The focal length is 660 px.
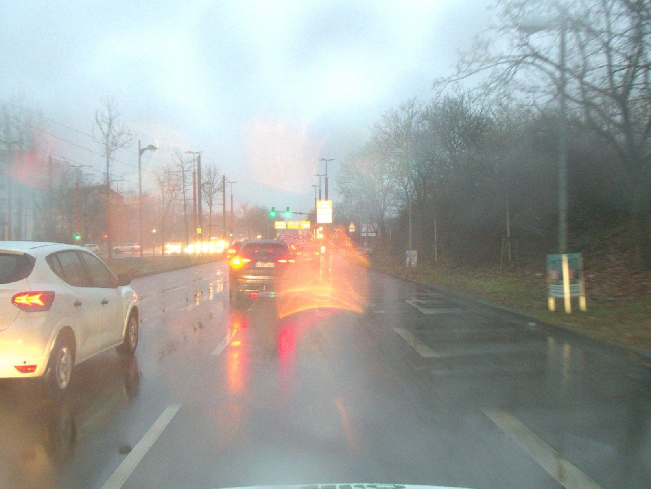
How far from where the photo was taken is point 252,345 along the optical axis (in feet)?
54.9

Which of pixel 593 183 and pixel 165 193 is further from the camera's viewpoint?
pixel 165 193

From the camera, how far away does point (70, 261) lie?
19.0 feet

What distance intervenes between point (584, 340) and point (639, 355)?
1700mm

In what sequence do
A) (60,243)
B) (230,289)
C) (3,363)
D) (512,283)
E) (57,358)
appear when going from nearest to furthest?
(3,363) → (57,358) → (60,243) → (230,289) → (512,283)

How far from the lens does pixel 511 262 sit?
27.2m

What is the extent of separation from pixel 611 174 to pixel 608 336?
18.0 meters

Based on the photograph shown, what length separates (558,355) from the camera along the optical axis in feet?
46.1

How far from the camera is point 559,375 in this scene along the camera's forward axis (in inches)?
550

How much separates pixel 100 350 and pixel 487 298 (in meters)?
12.6

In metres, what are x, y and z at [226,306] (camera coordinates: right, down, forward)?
(-2.52, 1.49, 16.67)

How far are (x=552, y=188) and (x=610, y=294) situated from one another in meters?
13.7

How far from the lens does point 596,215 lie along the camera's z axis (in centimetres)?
2711

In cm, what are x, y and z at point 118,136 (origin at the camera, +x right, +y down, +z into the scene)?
(-913, -452, 2882)

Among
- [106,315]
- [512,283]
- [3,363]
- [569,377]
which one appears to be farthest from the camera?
[512,283]

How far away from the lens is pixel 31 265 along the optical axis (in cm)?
585

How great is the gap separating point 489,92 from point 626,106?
4048mm

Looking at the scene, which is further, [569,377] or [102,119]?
[102,119]

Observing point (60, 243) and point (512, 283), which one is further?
point (512, 283)

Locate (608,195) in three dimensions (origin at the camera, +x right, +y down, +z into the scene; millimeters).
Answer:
(10840, -1777, 25290)

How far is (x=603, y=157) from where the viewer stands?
25.5m

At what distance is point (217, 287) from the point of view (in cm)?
1672

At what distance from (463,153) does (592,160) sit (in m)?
15.8
